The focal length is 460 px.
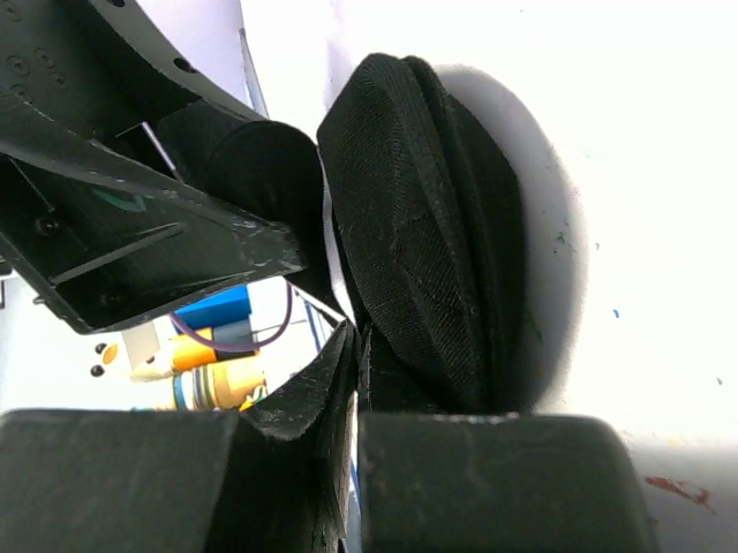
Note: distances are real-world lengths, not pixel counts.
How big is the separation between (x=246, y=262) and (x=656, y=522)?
0.376 ft

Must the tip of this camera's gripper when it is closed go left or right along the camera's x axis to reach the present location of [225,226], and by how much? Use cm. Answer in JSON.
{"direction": "left", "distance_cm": 3.9}

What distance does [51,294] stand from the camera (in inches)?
5.63

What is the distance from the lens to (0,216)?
5.20 inches

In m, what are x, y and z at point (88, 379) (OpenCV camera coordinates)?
(-1.524, 0.554, 2.357)

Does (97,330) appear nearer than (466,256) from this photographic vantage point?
No

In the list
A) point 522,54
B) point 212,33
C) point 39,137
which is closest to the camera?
point 522,54

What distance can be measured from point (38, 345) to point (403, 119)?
3.02 meters

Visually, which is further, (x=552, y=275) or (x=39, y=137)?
(x=39, y=137)

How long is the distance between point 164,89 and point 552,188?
0.16 meters

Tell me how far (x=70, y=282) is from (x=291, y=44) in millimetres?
162

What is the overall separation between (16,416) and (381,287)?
7.9cm

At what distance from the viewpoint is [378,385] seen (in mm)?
90

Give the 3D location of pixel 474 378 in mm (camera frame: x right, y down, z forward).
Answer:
(17, 18, 78)

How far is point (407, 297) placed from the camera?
96 mm

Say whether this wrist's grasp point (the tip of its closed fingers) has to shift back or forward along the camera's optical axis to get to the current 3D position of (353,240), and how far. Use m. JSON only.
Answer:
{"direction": "back", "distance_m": 0.033}

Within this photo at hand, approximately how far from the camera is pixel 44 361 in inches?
94.42

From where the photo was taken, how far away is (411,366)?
3.98 inches

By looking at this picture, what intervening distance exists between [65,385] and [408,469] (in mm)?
2897

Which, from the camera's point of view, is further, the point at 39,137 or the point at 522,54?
the point at 39,137

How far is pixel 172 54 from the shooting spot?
17.4cm

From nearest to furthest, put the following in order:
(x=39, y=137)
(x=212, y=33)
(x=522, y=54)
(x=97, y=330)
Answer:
(x=522, y=54) → (x=39, y=137) → (x=97, y=330) → (x=212, y=33)

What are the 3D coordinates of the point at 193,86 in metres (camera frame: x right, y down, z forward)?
(-0.069, -0.070, 0.167)

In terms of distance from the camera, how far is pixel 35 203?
0.14 m

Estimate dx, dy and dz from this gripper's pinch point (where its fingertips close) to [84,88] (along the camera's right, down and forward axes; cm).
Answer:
(-10.3, -8.7, 1.5)

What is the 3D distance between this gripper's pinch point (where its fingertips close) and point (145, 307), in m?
0.07

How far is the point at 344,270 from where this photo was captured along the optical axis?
0.452 feet
